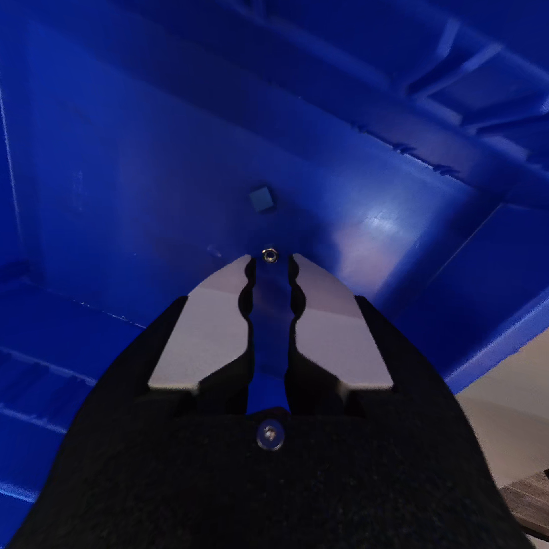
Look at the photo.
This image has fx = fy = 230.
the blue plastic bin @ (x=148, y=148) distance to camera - 12.6 centimeters
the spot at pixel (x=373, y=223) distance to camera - 13.1 centimeters
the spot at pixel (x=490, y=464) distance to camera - 22.4 centimeters
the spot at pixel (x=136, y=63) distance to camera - 10.9 centimeters
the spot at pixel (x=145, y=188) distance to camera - 13.7 centimeters
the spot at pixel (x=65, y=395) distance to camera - 13.7 centimeters
